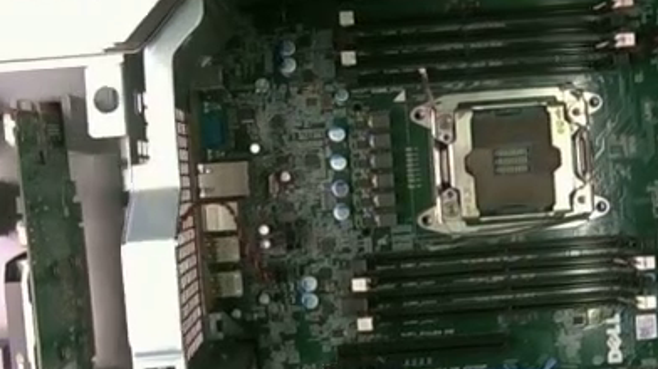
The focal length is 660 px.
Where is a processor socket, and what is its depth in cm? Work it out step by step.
Position in the image: (511, 146)
Edges: (433, 166), (589, 156)
Apparent size = sqrt((589 - 433)^2 + (166 - 156)^2) = 156 px
True size ≈ 8.3 cm
Depth = focal length * true size / apparent size = 660 * 8.3 / 156 = 35.1 cm
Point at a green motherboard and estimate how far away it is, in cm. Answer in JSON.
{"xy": [608, 319], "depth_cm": 35.5}
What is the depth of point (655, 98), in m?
0.354
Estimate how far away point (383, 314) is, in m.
0.351
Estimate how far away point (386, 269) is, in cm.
35.2
